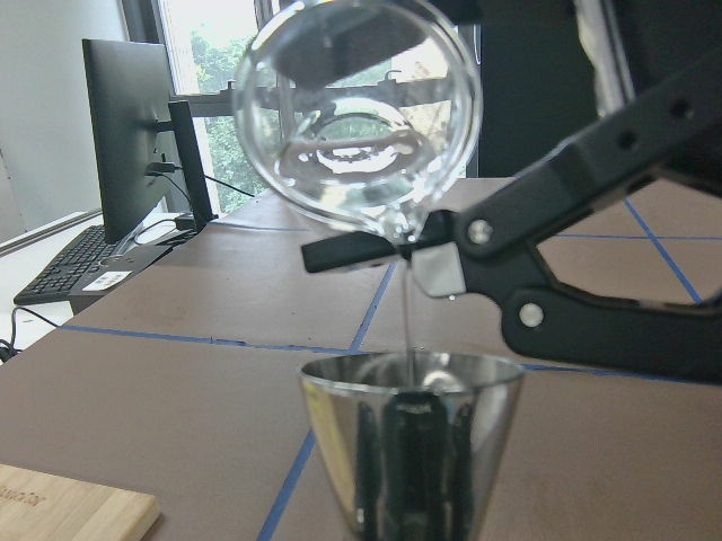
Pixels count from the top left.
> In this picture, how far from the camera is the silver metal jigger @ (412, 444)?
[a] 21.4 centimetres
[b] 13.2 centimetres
b
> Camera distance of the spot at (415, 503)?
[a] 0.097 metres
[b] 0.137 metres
b
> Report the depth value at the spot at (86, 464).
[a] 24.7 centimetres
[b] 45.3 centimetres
b
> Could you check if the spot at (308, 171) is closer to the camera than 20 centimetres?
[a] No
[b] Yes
b
